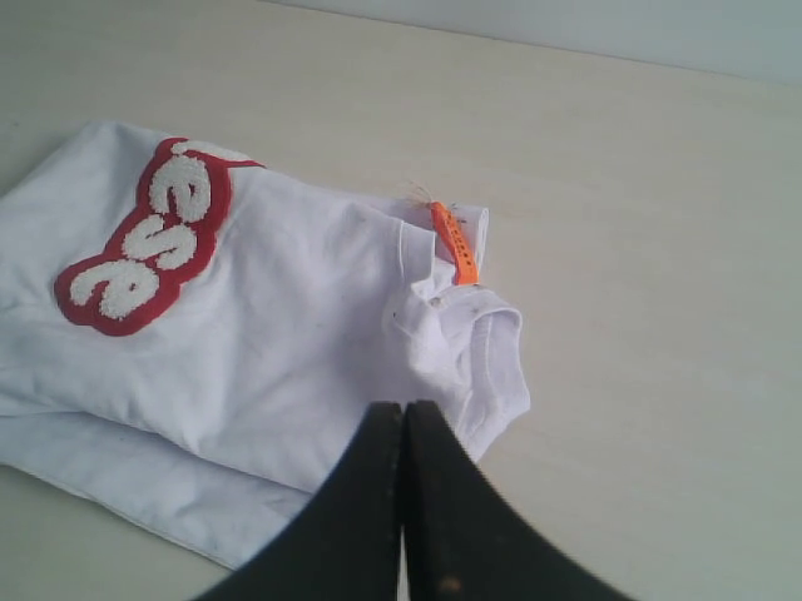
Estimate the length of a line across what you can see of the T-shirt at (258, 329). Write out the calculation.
True size ~ 20.1 cm
Edge pixels: (204, 555), (295, 179)
Apparent size = sqrt((295 - 204)**2 + (555 - 179)**2) = 387 px
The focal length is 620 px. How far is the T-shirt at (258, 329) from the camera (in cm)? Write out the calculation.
Depth = focal length * true size / apparent size = 620 * 20.1 / 387 = 32.2 cm
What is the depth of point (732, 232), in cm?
39.1
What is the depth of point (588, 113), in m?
0.48
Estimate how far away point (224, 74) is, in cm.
53.1
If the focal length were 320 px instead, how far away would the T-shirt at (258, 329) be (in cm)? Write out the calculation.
Depth = focal length * true size / apparent size = 320 * 20.1 / 387 = 16.6 cm
